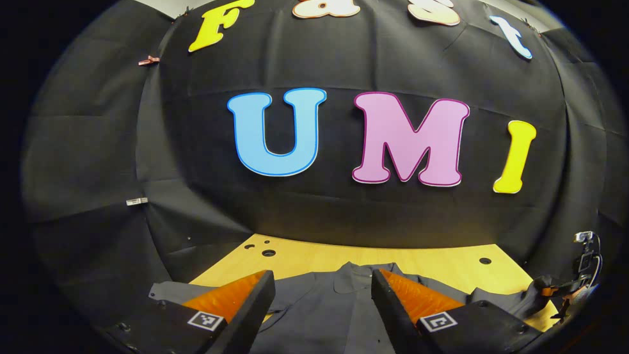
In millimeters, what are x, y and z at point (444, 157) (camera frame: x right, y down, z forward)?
(396, -72, 535)

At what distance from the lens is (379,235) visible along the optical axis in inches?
27.24

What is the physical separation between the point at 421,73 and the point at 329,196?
543 millimetres

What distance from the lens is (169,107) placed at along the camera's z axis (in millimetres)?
673

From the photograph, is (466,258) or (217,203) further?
(217,203)

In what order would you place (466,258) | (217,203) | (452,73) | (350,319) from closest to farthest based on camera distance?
(350,319), (452,73), (466,258), (217,203)

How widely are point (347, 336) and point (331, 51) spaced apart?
0.854m

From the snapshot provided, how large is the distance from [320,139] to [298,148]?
0.076 m

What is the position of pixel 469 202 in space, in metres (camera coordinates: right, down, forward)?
(0.536, 0.098, 0.555)

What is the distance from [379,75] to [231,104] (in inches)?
19.47

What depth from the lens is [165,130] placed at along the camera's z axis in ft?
2.297

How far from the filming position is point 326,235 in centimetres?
76.5

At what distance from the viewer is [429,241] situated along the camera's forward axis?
64.7 centimetres

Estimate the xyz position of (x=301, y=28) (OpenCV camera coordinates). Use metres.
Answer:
(-0.052, -0.568, 0.517)

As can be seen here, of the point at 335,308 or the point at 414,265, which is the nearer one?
the point at 335,308

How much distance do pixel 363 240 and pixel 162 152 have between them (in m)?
0.933

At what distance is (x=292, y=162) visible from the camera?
66.0 cm

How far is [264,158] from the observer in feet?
2.201

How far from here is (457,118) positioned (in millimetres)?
486

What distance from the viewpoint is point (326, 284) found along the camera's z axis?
1.677 feet

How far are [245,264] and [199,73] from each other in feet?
2.715

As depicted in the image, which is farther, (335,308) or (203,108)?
(203,108)

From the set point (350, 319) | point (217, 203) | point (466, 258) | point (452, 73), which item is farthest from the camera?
point (217, 203)
